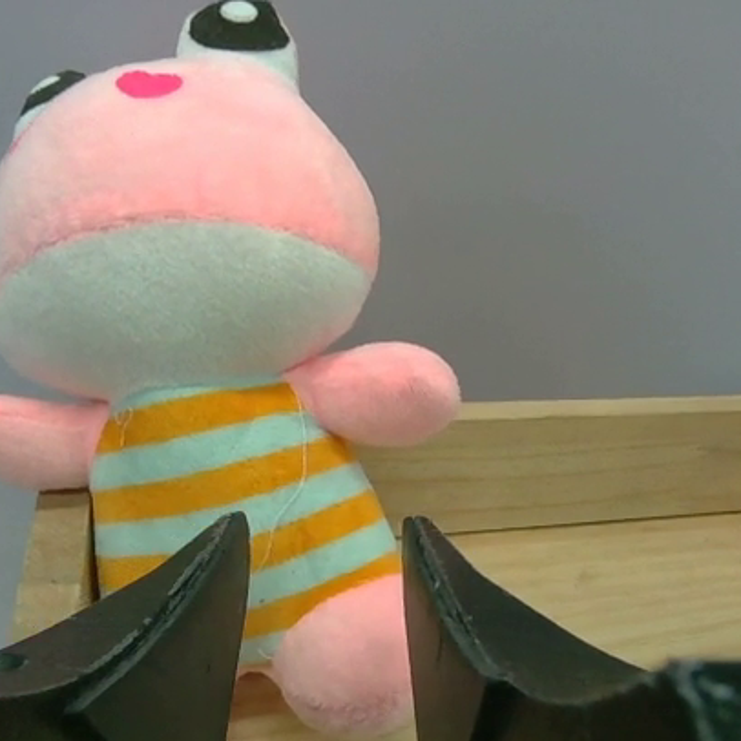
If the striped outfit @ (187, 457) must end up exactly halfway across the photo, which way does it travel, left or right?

Right

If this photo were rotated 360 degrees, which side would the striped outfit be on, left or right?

Left

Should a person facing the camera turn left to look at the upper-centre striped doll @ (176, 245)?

No

